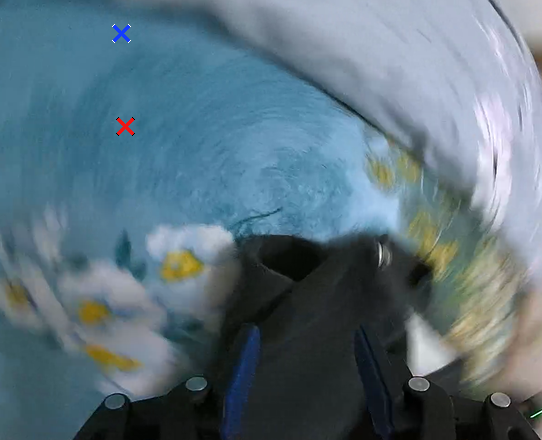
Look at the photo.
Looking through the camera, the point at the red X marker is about 0.17 meters away.
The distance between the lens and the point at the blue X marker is 0.16 meters.
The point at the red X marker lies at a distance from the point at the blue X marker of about 0.08 meters.
